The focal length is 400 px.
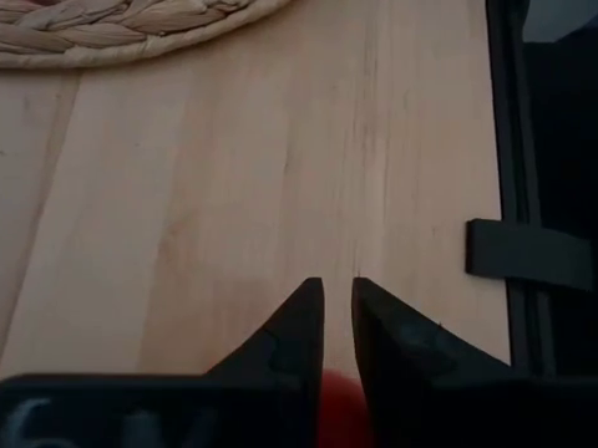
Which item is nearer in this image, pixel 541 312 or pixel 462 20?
pixel 541 312

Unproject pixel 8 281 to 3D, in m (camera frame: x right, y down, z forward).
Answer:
(-0.115, 0.023, 0.160)

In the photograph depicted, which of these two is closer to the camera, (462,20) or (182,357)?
(182,357)

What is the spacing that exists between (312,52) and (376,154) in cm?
6.5

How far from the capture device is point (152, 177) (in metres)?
0.18

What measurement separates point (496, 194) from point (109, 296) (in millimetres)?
192

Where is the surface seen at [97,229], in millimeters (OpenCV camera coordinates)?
(-85, 2, 171)

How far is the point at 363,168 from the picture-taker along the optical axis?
201 millimetres

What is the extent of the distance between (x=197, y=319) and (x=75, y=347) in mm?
48

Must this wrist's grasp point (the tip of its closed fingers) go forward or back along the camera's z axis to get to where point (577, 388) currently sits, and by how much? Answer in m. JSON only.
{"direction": "back", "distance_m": 0.076}

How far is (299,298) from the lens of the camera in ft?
0.29

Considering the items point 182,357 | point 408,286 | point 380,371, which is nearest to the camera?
point 380,371

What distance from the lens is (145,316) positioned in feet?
0.54

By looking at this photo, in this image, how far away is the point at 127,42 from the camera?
0.19 meters

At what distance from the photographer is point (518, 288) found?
197mm

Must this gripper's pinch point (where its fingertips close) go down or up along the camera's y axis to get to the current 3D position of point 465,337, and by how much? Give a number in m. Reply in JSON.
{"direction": "down", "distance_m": 0.034}

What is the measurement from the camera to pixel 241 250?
0.18 meters

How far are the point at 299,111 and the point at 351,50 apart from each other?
49mm

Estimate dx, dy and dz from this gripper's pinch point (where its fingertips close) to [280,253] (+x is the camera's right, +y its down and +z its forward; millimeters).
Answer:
(-20, -7, 74)

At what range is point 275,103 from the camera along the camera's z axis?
0.660 ft

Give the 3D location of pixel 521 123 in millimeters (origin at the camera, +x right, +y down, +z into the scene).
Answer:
(124, -56, 221)

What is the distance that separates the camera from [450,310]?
19.0 cm

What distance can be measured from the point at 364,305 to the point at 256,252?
0.328 ft

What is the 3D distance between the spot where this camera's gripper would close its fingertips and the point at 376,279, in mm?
83

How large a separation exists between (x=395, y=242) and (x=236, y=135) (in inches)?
3.63

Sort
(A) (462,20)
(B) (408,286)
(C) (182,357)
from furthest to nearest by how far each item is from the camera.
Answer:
(A) (462,20)
(B) (408,286)
(C) (182,357)

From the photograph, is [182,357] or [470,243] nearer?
[182,357]
